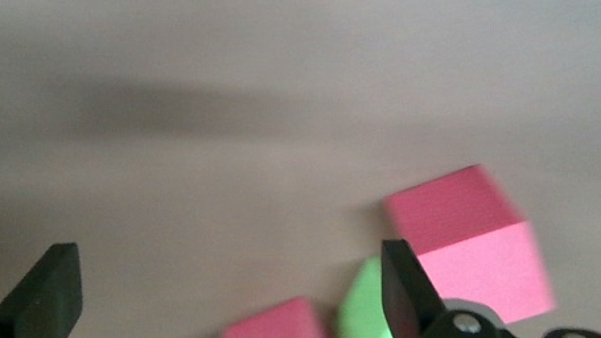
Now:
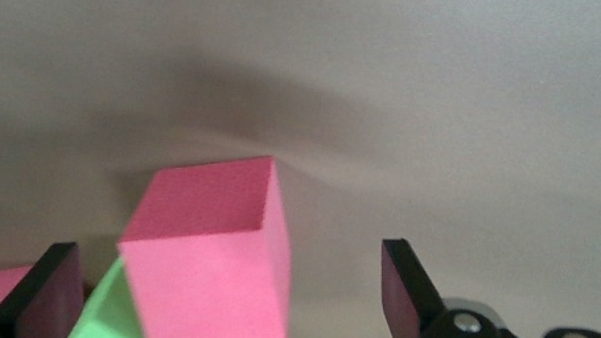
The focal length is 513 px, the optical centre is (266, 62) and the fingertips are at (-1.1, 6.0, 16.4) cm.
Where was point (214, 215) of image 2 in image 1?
[472, 220]
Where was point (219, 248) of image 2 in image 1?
[490, 244]
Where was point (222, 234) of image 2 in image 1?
[491, 232]
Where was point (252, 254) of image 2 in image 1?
[516, 242]
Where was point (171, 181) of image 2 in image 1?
[409, 203]
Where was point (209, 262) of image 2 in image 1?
[482, 257]
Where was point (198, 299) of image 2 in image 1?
[477, 287]
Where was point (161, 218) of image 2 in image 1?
[431, 232]
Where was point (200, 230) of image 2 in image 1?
[471, 233]
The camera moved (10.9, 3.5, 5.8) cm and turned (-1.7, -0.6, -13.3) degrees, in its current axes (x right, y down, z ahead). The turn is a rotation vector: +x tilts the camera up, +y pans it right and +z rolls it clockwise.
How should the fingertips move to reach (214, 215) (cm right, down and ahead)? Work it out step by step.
In image 1: (472, 220)
Lens distortion: small
Corrected for the turn = (472, 220) rotated by (1.7, 0.6, 13.3) degrees = (436, 248)
Shift in x = 436 - 214 = 222 px
Pixels from centre = 436 - 266 = 170 px
Depth = (focal length · move right - pixels from centre · move ahead) / shift = (513 · 10.9 - 170 · 5.8) / 222 = (5591.7 - 986) / 222 = 4605.7 / 222 = 20.7 cm
Right of the camera = (x - centre x) · depth / focal length = (214 - 266) · 20.7 / 513 = -2.1 cm
Down from the camera = (y - centre y) · depth / focal length = (215 - 62) · 20.7 / 513 = 6.2 cm
From the fingertips = (right, down, depth) - fingertips = (-2.1, 6.2, 20.7) - (-1.1, 6.0, 16.4) = (-1.0, 0.2, 4.3) cm
Is that point where the fingertips would close? no
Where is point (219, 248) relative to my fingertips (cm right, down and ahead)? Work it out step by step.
In image 1: (490, 244)
Lens distortion: small
Corrected for the turn = (490, 244) rotated by (1.7, 0.6, 13.3) degrees = (448, 275)
Shift in x = 448 - 219 = 229 px
Pixels from centre = 448 - 266 = 182 px
Depth = (focal length · move right - pixels from centre · move ahead) / shift = (513 · 10.9 - 182 · 5.8) / 229 = (5591.7 - 1055.6) / 229 = 4536.1 / 229 = 19.8 cm
Right of the camera = (x - centre x) · depth / focal length = (219 - 266) · 19.8 / 513 = -1.8 cm
Down from the camera = (y - centre y) · depth / focal length = (248 - 62) · 19.8 / 513 = 7.2 cm
From the fingertips = (right, down, depth) - fingertips = (-1.8, 7.2, 19.8) - (-1.1, 6.0, 16.4) = (-0.7, 1.2, 3.4) cm
Is that point where the fingertips would close? no
